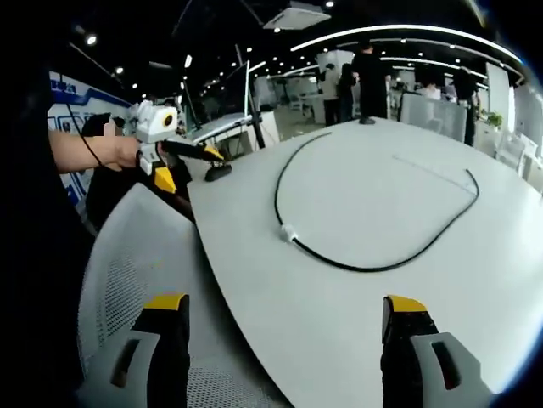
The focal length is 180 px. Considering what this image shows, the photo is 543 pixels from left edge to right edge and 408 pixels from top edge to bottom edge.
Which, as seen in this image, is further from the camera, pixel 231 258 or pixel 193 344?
pixel 231 258

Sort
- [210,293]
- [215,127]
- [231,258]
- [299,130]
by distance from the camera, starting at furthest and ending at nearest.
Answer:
1. [299,130]
2. [215,127]
3. [231,258]
4. [210,293]

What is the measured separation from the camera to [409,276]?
0.186 metres

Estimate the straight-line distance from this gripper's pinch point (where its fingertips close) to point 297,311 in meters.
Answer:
0.094

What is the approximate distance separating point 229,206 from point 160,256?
20.4 cm

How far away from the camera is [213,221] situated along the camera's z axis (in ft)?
1.254

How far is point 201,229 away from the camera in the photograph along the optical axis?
368mm

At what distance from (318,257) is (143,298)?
0.249 meters

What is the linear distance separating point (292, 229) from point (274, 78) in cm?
567.7

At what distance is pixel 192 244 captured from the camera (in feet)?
1.130

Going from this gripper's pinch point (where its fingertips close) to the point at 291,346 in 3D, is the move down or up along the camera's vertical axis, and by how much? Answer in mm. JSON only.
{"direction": "down", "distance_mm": 90}

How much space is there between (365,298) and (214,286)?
0.742ft

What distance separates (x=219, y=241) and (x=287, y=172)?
0.905 feet

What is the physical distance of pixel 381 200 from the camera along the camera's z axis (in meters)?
0.323

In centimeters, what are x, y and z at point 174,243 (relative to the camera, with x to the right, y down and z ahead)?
(-20.3, 6.2, 30.2)

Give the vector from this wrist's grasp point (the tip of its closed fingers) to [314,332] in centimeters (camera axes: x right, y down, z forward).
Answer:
(3.6, 7.6, 4.3)

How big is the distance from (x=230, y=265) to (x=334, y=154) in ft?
1.510

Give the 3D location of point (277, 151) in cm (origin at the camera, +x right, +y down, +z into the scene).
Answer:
(-0.8, -22.5, 65.5)

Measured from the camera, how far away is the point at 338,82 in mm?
2581

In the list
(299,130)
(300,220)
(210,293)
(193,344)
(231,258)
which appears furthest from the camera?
(299,130)

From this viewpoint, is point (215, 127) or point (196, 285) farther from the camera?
point (215, 127)

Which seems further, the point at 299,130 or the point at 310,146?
the point at 299,130

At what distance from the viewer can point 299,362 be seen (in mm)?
142

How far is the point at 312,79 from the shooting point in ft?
13.907

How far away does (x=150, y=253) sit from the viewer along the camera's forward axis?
231 millimetres

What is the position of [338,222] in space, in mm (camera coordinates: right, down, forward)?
(105, 19, 303)

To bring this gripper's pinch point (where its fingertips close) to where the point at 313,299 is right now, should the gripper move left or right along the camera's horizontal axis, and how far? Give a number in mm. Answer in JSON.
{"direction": "right", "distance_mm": 39}
